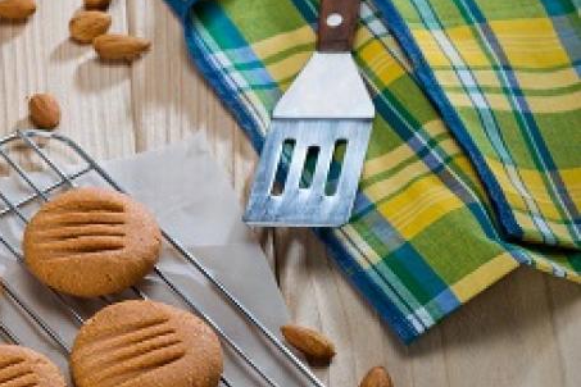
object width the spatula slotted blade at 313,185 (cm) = 4.6
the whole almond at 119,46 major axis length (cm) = 2.3
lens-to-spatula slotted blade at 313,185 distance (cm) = 98.5
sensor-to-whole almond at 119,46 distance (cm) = 104.4
